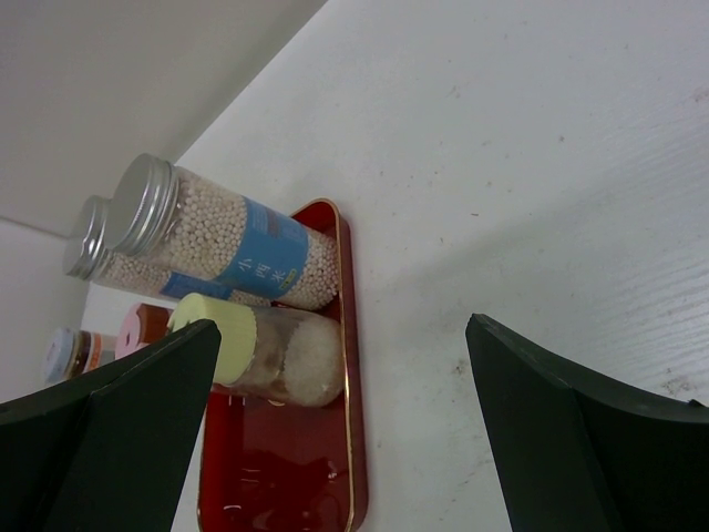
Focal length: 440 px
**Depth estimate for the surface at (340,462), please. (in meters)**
I'd say 0.274 meters.

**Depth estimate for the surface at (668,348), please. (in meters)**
I'd say 0.177 meters.

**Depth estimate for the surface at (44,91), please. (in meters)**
I'd say 0.561 meters.

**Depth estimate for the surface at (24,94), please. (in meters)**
I'd say 0.562 meters.

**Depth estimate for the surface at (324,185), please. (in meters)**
I'd say 0.378 meters.

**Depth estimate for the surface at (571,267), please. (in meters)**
I'd say 0.213 meters.

